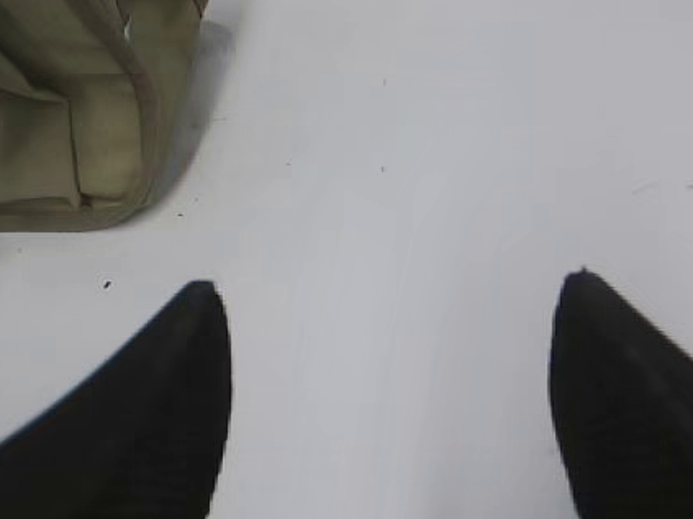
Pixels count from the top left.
The gripper must shift which way to line up with the bag at x=13, y=41, left or right? Tell me briefly.
Left, that's it.
how far ahead along the gripper direction is the bag at x=13, y=41
Tell me briefly.
25.4 cm in the pointing direction.
